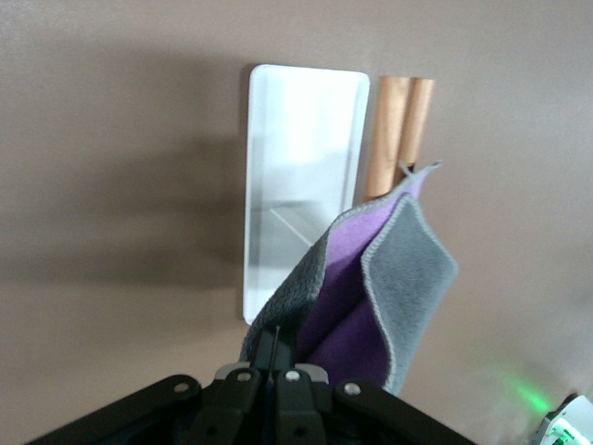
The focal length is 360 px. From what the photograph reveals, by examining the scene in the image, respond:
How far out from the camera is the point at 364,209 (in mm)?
200

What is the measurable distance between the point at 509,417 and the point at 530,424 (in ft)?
0.537

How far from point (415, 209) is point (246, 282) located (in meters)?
0.185

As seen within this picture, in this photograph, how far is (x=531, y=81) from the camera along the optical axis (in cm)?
41.5

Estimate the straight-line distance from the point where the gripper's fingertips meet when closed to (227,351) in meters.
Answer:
0.228

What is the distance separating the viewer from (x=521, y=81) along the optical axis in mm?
407

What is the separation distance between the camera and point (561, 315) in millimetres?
736

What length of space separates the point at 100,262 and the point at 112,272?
0.012 meters

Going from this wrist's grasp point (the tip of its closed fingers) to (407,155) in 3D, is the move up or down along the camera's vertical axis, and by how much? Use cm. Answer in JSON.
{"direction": "up", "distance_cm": 10.9}

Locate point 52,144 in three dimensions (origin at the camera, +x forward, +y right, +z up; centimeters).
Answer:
(23.4, -16.2, 5.4)

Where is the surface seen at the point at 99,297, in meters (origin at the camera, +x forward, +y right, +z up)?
(0.289, -0.162, -0.057)

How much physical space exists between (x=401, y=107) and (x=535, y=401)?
100.8 cm

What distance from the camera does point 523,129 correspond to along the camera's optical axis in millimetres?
442

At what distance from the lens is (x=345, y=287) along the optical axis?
0.689 ft

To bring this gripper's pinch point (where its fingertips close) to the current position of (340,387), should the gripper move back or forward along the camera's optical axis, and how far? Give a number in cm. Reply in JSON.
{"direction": "back", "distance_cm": 5.2}

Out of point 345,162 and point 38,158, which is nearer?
point 38,158

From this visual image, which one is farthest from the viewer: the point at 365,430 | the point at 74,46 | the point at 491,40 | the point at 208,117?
the point at 491,40

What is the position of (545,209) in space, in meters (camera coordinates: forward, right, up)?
(0.541, 0.374, 0.025)

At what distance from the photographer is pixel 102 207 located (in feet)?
0.863

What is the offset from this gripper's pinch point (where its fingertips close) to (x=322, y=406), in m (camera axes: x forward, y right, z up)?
(-0.055, 0.018, 0.007)

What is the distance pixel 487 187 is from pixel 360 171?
207 millimetres

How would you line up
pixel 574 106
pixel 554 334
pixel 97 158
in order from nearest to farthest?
pixel 97 158 → pixel 574 106 → pixel 554 334

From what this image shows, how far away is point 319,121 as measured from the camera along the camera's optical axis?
1.013 feet

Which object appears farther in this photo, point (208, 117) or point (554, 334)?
point (554, 334)

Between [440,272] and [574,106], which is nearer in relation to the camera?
[440,272]

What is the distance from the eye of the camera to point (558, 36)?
0.405 m

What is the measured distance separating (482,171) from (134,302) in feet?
1.350
